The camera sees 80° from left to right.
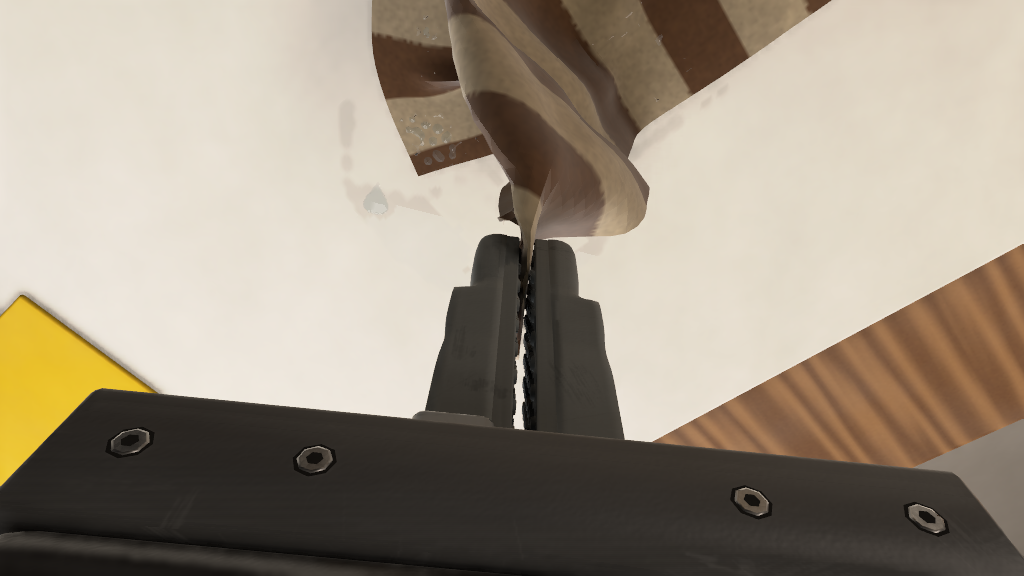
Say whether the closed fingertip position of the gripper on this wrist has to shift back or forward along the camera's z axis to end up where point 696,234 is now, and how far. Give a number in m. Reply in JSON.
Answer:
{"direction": "forward", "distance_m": 0.115}

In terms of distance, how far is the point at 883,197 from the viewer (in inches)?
10.54

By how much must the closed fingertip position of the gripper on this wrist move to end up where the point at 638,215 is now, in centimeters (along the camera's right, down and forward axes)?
(3.5, -1.7, 2.2)

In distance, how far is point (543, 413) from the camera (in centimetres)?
10.0

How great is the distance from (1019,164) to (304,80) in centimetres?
30.1

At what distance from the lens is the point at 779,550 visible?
0.215 ft

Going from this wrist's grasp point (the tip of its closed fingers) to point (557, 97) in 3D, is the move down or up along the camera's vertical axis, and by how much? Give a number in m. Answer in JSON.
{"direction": "up", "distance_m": 0.050}

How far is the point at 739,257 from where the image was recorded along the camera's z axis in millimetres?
284

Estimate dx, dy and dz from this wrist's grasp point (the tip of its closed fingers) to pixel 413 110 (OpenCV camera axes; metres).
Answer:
(-0.044, -0.069, 0.089)

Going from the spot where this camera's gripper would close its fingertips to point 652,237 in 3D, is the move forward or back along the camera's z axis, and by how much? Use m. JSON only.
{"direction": "forward", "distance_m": 0.116}

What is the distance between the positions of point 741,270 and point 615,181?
0.464 ft

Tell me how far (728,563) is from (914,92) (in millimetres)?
253

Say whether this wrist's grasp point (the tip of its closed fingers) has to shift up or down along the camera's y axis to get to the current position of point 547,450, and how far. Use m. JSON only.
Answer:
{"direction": "down", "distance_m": 0.025}

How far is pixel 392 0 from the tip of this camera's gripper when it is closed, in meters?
0.134

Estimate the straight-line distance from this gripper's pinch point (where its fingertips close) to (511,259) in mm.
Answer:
18

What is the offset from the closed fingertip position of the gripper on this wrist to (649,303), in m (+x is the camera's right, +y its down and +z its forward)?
(0.064, 0.012, 0.134)

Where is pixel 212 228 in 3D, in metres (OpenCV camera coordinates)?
(-0.139, -0.028, 0.284)

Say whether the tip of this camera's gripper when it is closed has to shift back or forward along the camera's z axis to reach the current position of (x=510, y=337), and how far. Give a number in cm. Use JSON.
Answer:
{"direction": "back", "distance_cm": 4.6}

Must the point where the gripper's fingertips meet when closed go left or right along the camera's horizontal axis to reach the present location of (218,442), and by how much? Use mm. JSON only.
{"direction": "left", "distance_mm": 37}

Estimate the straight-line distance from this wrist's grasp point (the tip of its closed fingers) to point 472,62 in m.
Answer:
0.057
